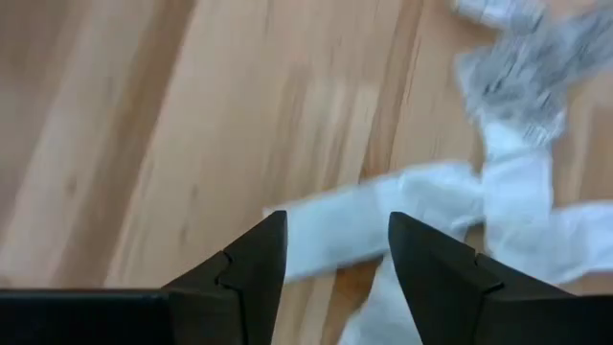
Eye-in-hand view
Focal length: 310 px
<question>Is pixel (415, 220) nearer to the camera than the long white packet @ (364, 227), or the other way round? Tell me briefly.</question>
<answer>pixel (415, 220)</answer>
<question>please estimate depth for the crinkly printed packet @ (518, 71)
Tell me briefly.</question>
<answer>Estimated at 129mm.</answer>
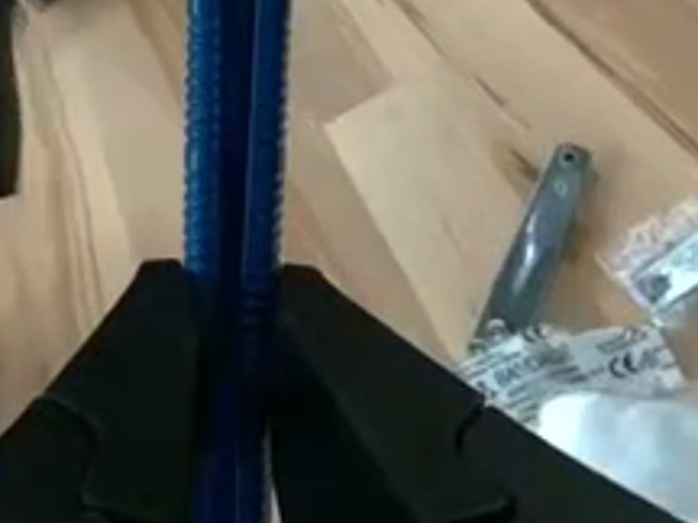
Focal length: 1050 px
<question>Is pixel (311, 175) nearer to the camera than pixel (647, 382), or the other way round? Tell me briefly.</question>
<answer>pixel (647, 382)</answer>
<question>please estimate depth for pixel (651, 243)
Tell me briefly.</question>
<answer>Estimated at 330mm.</answer>
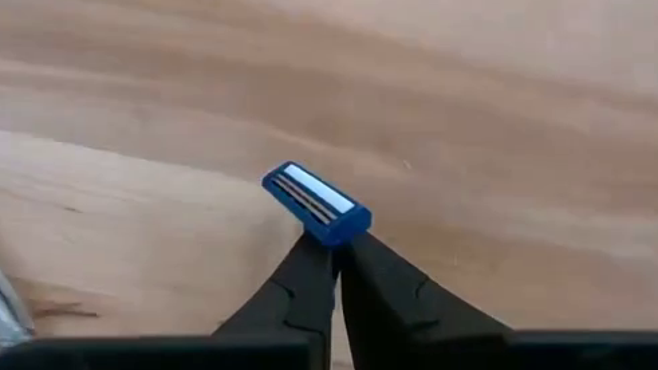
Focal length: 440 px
<question>Is pixel (324, 52) nearer to the camera than the blue razor @ (316, 204), or the other way round? Tell me briefly.</question>
<answer>the blue razor @ (316, 204)</answer>
<question>please estimate depth for pixel (488, 223)
Tell me briefly.</question>
<answer>Estimated at 148mm.</answer>
